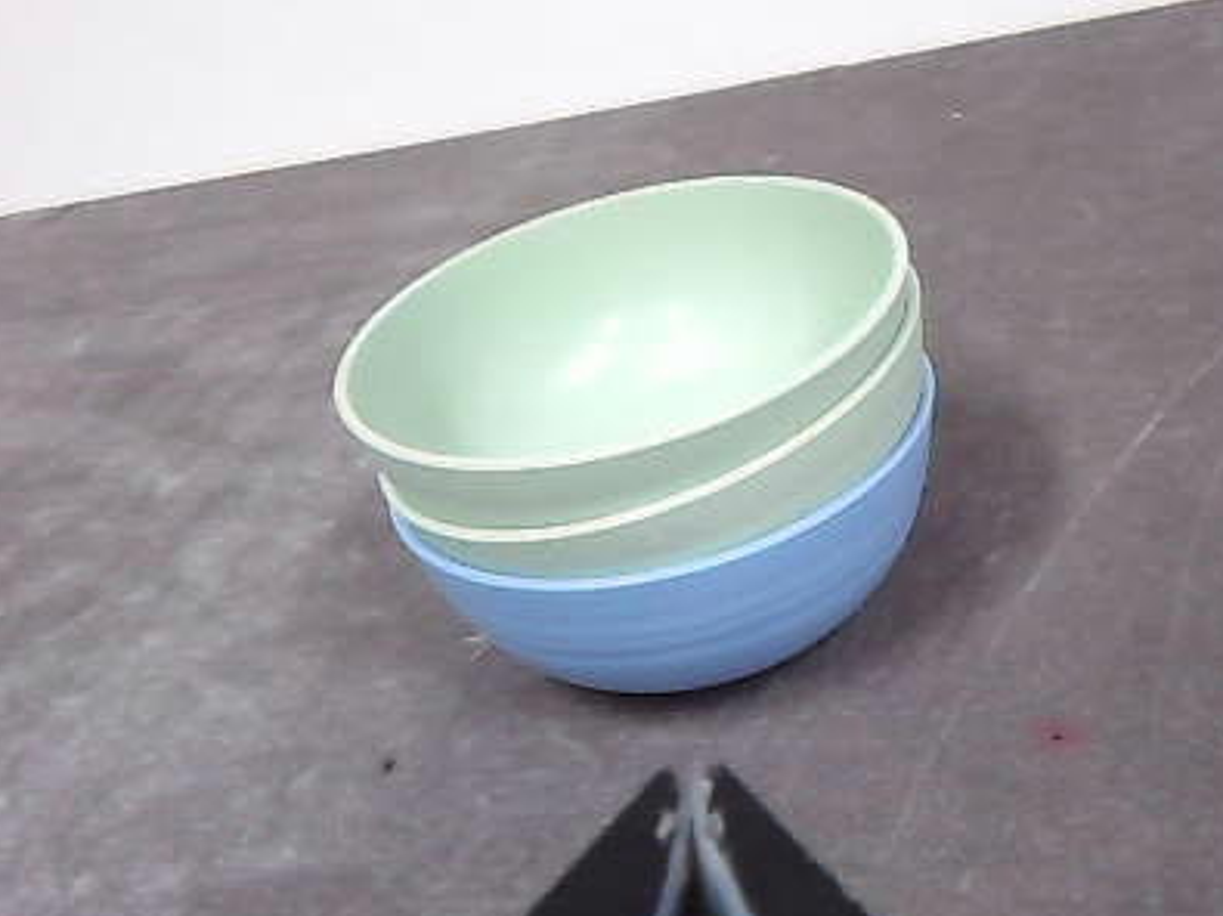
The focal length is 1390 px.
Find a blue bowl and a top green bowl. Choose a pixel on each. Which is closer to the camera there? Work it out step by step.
Blue bowl: pixel (707, 620), depth ≈ 29.7 cm
Top green bowl: pixel (630, 341), depth ≈ 38.5 cm
Compare the depths: 29.7 < 38.5
Closer to the camera: blue bowl
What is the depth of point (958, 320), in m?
0.470
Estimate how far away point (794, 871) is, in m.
0.108
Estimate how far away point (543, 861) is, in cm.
30.2
